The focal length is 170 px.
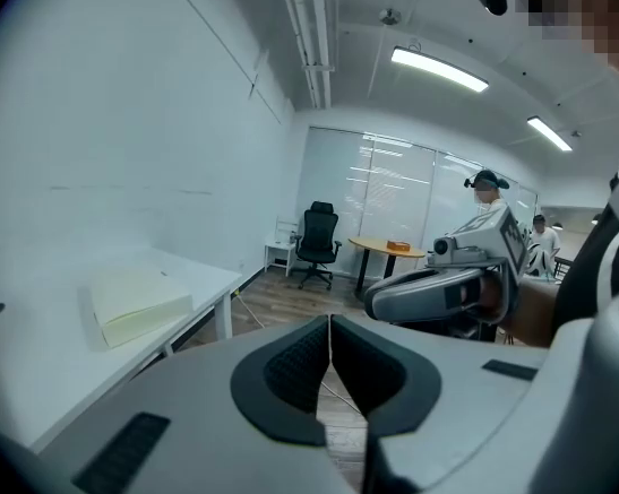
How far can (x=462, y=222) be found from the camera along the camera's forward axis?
2.348 metres

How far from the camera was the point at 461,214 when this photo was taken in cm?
232.4

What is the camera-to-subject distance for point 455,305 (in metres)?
0.107

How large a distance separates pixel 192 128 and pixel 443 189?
131.96 inches

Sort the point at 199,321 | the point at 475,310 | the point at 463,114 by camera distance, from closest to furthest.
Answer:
the point at 475,310
the point at 199,321
the point at 463,114

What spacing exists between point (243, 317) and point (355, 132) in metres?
2.967

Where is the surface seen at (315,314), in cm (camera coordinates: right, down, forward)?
(5.2, 71.9, 176.2)

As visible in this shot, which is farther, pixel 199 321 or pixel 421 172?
pixel 421 172

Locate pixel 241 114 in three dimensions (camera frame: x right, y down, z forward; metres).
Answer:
(-0.628, -1.150, 1.225)

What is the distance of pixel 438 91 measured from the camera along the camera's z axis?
1.817m

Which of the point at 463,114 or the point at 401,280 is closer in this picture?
the point at 401,280

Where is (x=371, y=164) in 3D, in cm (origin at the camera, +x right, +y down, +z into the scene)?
(98.3, -132.1, 243.5)

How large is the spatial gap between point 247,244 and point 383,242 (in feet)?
5.653

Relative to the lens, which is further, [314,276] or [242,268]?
[314,276]

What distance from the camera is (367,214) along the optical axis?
262.7 centimetres

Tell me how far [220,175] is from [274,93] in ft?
4.471

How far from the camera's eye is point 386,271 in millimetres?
2072

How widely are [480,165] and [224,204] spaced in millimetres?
4065

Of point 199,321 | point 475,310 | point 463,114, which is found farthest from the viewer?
point 463,114

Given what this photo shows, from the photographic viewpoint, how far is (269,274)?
2.565m

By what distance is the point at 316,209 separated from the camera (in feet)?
8.561

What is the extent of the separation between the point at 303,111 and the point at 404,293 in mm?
3218

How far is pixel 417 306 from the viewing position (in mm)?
115
